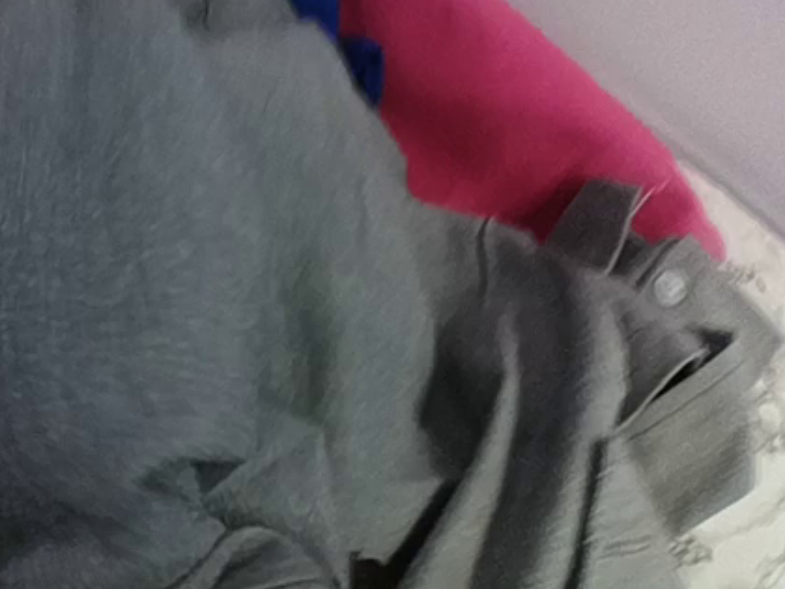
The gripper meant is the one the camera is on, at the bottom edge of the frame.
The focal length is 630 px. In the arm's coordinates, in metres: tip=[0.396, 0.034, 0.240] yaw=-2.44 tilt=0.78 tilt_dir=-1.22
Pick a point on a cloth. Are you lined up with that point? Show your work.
Cloth: at (501, 126)
Where the gripper would land if lowered vertically: (168, 488)
Offset right in the image ~ 0.109 m
Offset up in the image ~ 0.142 m
Image right, in the arm's axes = (cos(yaw), sin(yaw)) = (cos(-2.44), sin(-2.44)) = (-0.764, -0.645)
Image up, in the arm's axes = (-sin(yaw), cos(yaw)) = (0.645, -0.764)
Move = offset right * image right + offset up * image up = 0.109 * (-0.764, -0.645) + 0.142 * (0.645, -0.764) = (0.008, -0.179) m
Goal = tip + move = (0.396, 0.034) + (0.008, -0.179) = (0.404, -0.145) m
Length of the move = sqrt(0.008**2 + (-0.179)**2) = 0.179 m
Lined up (within 0.02 m)? 0.179 >= 0.02, so no
